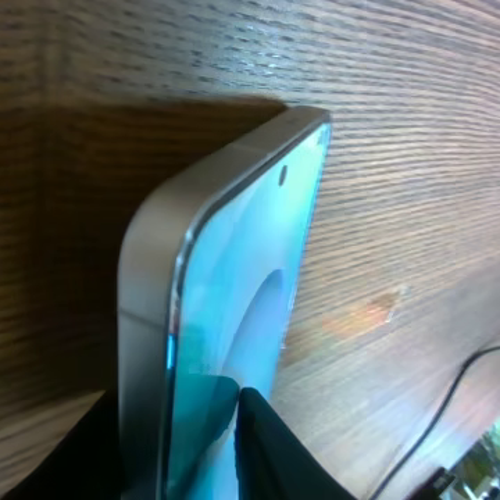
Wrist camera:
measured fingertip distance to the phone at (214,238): 0.053 meters.
